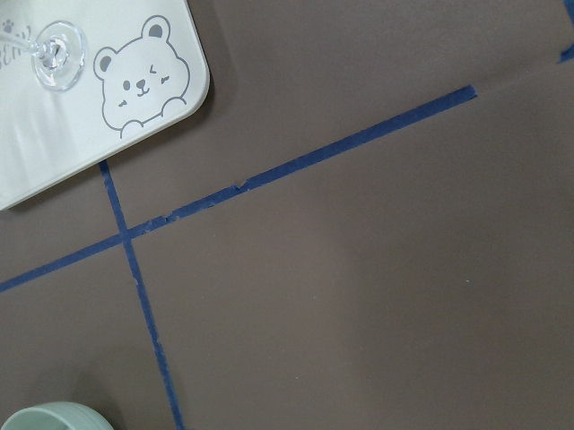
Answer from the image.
Q: distance from camera to point 78,361?
A: About 42.5 cm.
Q: Seen from the camera, which is farther off, point 72,226 or point 430,198?
A: Point 72,226.
Q: From where this photo was taken, how far away is point 342,207?
A: About 32.5 cm.
Q: How far into the scene is point 272,334, counting from the camera?
A: About 34.8 cm.
Q: If you measured straight from point 430,198 to point 78,361 with a ruler, what would you get?
A: About 37.8 cm.
Q: distance camera point 221,376
A: About 36.7 cm.
Q: Now find how far point 342,207 is from point 272,334.
A: About 12.3 cm.
